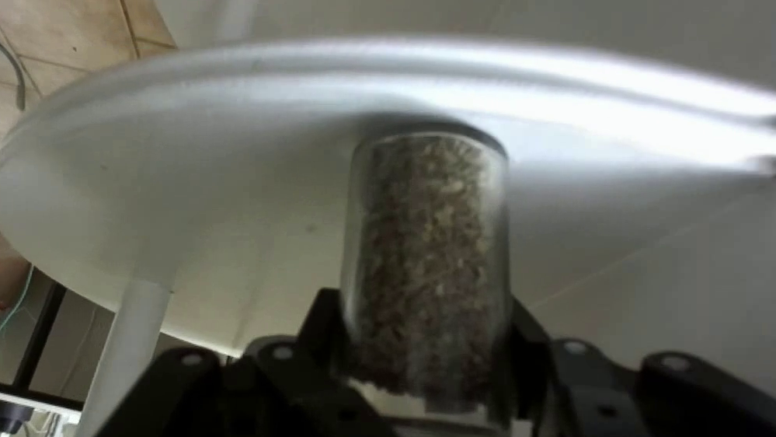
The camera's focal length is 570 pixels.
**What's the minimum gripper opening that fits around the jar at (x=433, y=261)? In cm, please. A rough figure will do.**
4 cm

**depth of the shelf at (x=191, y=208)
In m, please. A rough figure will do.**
Its depth is about 0.24 m.

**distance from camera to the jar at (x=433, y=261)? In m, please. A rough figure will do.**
Around 0.14 m.

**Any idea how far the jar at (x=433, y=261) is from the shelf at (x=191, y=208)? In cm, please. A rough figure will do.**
About 13 cm.

